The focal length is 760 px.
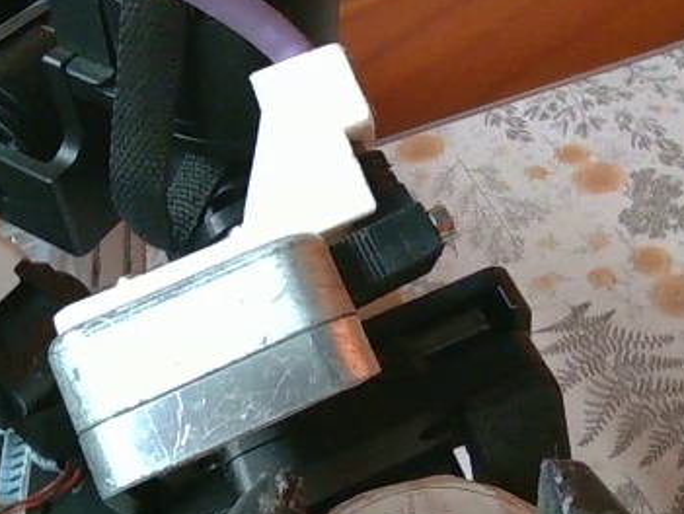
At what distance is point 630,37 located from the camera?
0.803 meters

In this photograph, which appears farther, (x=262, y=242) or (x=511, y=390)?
(x=511, y=390)

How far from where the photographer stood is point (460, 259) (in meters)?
0.599

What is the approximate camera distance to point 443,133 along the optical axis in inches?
28.78

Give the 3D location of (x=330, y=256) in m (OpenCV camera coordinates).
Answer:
(-0.002, 0.000, 0.111)

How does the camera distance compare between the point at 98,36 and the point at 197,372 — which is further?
the point at 98,36

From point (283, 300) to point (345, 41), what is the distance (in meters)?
0.670

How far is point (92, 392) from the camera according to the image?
4.08 inches

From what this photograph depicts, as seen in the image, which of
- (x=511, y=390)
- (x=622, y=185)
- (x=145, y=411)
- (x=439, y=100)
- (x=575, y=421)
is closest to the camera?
(x=145, y=411)

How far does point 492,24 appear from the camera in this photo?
759mm

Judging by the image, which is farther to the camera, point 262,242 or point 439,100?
point 439,100

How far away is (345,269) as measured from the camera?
0.116m

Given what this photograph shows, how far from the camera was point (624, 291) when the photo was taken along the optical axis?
0.534 m

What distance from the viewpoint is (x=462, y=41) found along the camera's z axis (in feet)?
2.509

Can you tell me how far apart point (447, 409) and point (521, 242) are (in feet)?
1.500

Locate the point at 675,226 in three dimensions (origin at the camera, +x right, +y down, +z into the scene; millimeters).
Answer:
(257, -23, 566)

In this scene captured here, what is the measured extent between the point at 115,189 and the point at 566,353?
386 millimetres

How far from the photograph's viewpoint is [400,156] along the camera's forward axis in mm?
720

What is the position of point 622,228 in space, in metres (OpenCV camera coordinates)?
(0.220, -0.022, 0.578)

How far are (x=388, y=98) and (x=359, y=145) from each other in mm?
683

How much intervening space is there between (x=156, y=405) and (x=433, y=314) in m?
0.081

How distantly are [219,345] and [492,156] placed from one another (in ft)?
2.003

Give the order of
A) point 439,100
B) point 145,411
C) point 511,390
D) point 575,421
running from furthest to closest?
1. point 439,100
2. point 575,421
3. point 511,390
4. point 145,411
